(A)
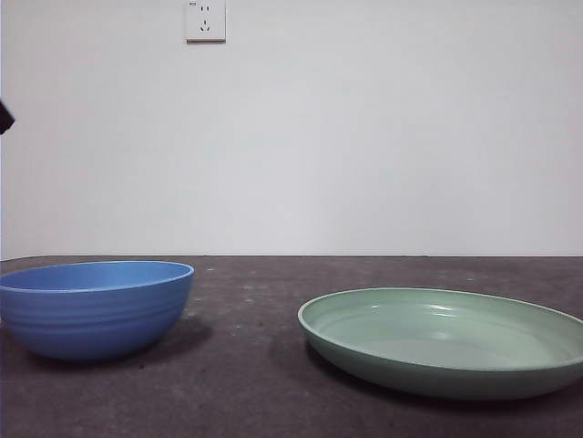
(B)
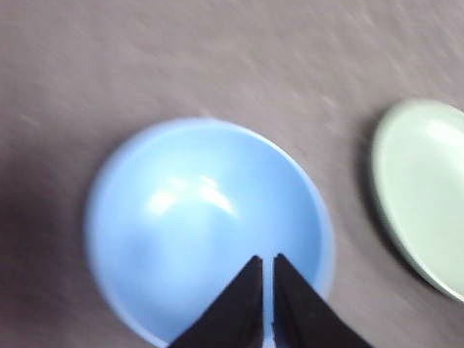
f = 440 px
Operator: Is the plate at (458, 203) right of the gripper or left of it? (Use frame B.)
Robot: right
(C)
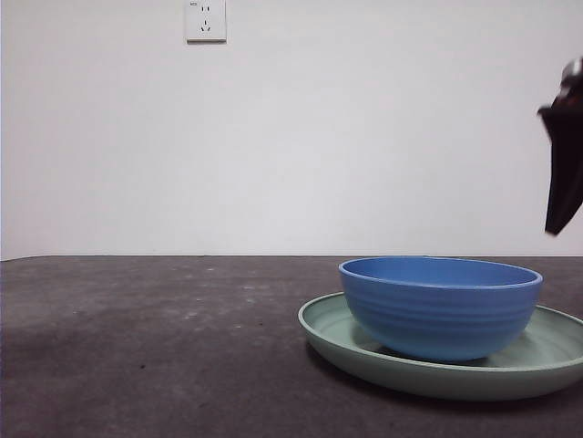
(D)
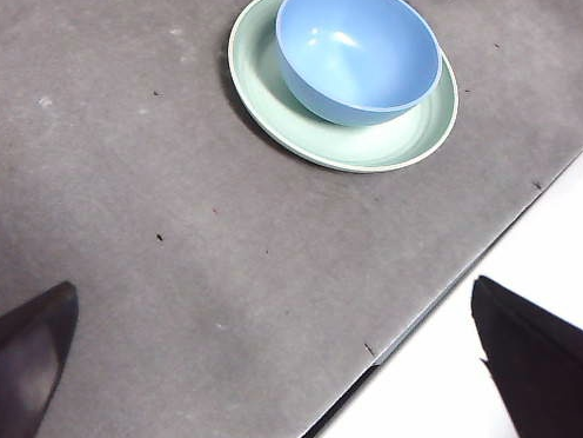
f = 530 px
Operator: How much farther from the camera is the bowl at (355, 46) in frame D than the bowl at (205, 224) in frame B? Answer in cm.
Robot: 18.1 cm
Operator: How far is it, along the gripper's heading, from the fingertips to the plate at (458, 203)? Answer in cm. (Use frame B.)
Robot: 27.5 cm
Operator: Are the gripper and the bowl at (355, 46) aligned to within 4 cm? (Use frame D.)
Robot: no
